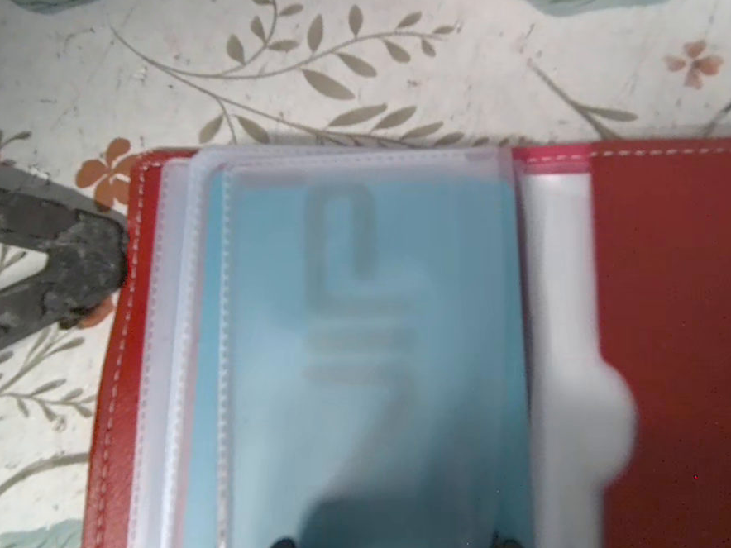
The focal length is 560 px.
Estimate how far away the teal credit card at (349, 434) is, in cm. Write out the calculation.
Real size: about 5.8 cm
Endpoints: (195, 429), (528, 441)
Apparent size = sqrt((528 - 195)^2 + (441 - 429)^2) = 333 px
Depth = focal length * real size / apparent size = 560 * 5.8 / 333 = 9.8 cm
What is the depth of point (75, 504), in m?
0.117
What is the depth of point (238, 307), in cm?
10.1
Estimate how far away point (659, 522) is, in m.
0.097
